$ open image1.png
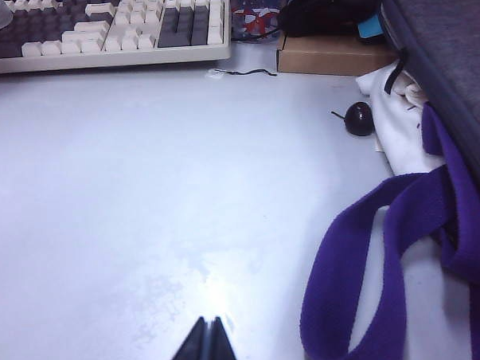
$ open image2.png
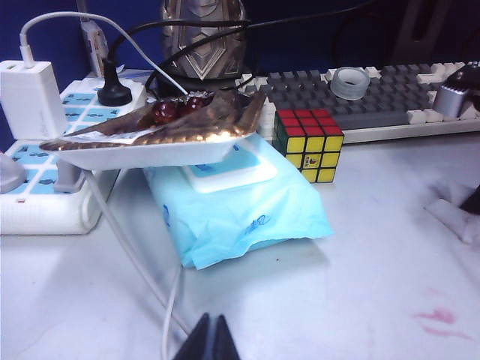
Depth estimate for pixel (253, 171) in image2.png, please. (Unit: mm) I'd estimate 282 mm.
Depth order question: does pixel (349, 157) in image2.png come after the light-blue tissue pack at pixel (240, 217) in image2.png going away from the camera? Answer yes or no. yes
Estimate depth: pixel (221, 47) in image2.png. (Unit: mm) About 461 mm from the camera.
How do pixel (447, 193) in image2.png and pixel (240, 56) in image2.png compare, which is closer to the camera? Pixel (447, 193) in image2.png is closer.
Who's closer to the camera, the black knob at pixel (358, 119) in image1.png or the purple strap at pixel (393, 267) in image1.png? It looks like the purple strap is nearer.
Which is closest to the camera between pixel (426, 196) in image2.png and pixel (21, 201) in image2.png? Pixel (21, 201) in image2.png, by the look of it.
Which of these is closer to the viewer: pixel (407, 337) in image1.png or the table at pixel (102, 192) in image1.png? Pixel (407, 337) in image1.png is nearer the lens.
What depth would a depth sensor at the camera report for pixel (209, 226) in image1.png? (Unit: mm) Maybe 276 mm.
